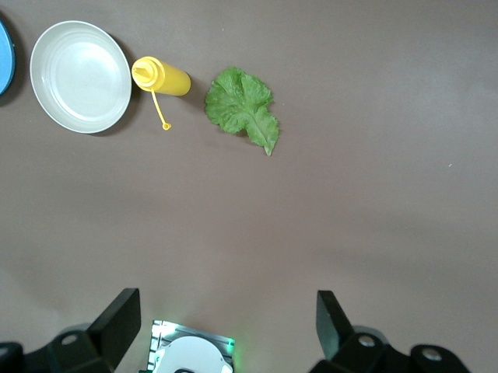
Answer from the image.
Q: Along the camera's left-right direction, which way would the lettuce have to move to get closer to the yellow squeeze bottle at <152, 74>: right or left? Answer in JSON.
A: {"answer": "left"}
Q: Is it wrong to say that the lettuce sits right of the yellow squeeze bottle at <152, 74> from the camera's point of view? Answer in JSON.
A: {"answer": "no"}
